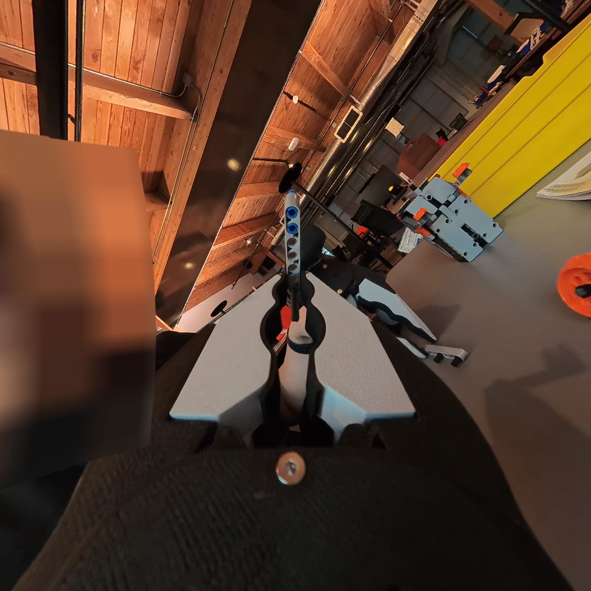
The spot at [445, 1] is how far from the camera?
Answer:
4.84 m
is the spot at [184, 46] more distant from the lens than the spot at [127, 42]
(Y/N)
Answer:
Y
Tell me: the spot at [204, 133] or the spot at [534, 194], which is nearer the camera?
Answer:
the spot at [534, 194]
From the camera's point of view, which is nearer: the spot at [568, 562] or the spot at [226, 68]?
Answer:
the spot at [568, 562]
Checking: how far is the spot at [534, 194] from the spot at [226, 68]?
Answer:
3.35 m
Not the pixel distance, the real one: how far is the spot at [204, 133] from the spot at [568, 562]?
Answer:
3.74 m
